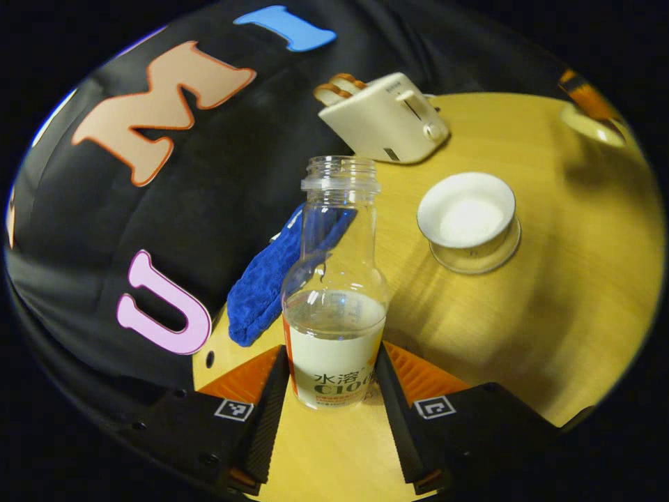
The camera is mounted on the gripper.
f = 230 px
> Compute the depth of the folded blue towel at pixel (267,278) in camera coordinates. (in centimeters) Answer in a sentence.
From the lens, the folded blue towel at pixel (267,278) is about 35 cm away.
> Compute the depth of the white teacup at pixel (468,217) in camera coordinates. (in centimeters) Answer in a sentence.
From the lens, the white teacup at pixel (468,217) is about 16 cm away.
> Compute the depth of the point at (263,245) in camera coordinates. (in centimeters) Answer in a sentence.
From the lens, the point at (263,245) is about 51 cm away.
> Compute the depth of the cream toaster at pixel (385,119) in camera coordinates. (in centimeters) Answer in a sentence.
From the lens, the cream toaster at pixel (385,119) is about 25 cm away.
